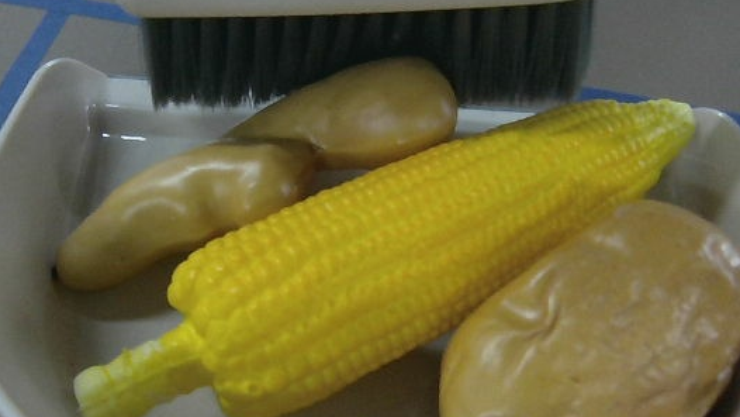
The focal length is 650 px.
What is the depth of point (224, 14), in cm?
17.5
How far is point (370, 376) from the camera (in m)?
0.20
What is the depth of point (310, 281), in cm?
16.0
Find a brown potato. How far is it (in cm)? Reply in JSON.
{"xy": [592, 364], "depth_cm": 14.7}
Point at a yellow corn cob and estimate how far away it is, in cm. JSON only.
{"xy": [327, 289], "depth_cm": 16.0}
